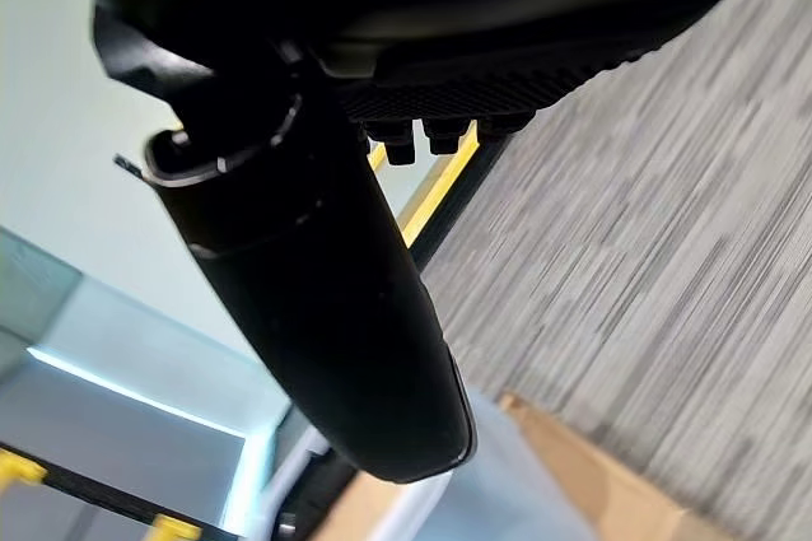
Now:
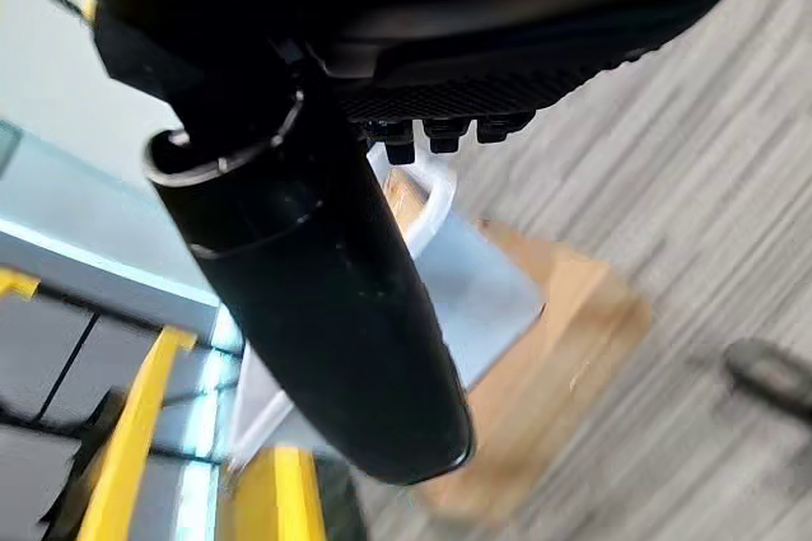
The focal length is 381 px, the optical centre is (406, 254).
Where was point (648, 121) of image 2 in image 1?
[695, 276]
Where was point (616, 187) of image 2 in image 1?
[672, 356]
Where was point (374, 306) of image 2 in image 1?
on the gripper
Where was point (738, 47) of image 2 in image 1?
[785, 197]
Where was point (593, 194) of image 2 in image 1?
[645, 360]
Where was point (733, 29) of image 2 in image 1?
[774, 177]
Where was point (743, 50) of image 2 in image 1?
[792, 200]
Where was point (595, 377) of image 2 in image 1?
out of view
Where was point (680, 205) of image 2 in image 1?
[759, 391]
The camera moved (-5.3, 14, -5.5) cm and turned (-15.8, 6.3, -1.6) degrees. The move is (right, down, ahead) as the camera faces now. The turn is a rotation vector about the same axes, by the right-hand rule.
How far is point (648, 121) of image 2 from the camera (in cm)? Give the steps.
In image 1: (695, 276)
Lens distortion: small
Without the rotation = (695, 276) rotated by (15.8, -6.3, 1.6) degrees = (639, 179)
Disparity in y = 179 − 121 = 58 px
Pixels from centre = 179 − 254 = -75 px
Depth = (focal length × move down − pixels from centre × move ahead) ÷ disparity = (381 × 14 − (-75) × (-5.5)) ÷ 58 = (5334 − 412.5) ÷ 58 = 4921.5 ÷ 58 = 84.9 cm
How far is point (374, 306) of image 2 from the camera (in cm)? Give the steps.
In image 1: it moves with the camera, so can't triangulate
Depth by eye ≈ 6.4 cm
